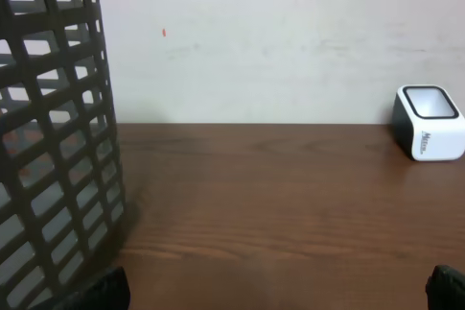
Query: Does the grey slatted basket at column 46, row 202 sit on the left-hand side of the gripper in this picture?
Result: yes
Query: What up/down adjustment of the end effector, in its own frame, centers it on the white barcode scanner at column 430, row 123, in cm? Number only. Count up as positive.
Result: -6.4
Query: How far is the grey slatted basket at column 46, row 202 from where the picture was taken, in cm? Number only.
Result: 20.9
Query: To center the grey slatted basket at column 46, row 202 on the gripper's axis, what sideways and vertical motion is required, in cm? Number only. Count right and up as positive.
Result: [-15.5, -3.8]
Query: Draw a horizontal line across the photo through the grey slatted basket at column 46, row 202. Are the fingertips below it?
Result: yes
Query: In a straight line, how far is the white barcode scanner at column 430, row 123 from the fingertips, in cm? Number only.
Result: 44.9
